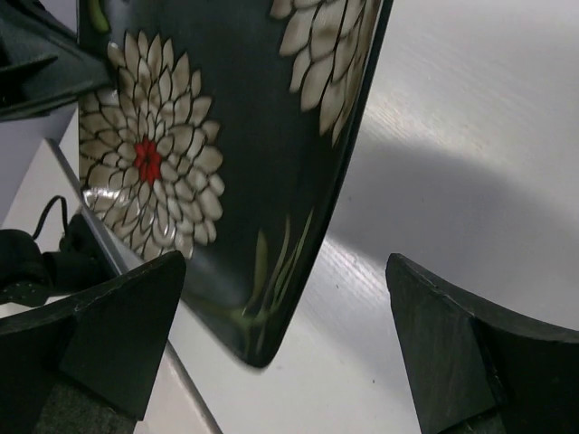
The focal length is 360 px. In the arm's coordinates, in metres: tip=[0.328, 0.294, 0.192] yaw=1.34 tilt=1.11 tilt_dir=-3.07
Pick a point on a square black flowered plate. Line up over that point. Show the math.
Square black flowered plate: at (215, 151)
Going straight down, the gripper lands at: (284, 259)
Error right in the picture ≈ -0.033 m
Error up in the picture ≈ 0.050 m
Picture right, in the arm's axes = (cos(yaw), sin(yaw)) = (cos(1.34), sin(1.34)) = (0.229, 0.973)
Picture up, in the arm's axes = (-sin(yaw), cos(yaw)) = (-0.973, 0.229)
Move = error right × picture right + error up × picture up = -0.033 × (0.229, 0.973) + 0.050 × (-0.973, 0.229) = (-0.056, -0.021) m
New position = tip + move = (0.328, 0.294) + (-0.056, -0.021) = (0.272, 0.273) m
Distance to move = √((-0.056)² + (-0.021)²) = 0.060 m
Lined up before moving (within 0.02 m)? 0.060 ≥ 0.02, so no
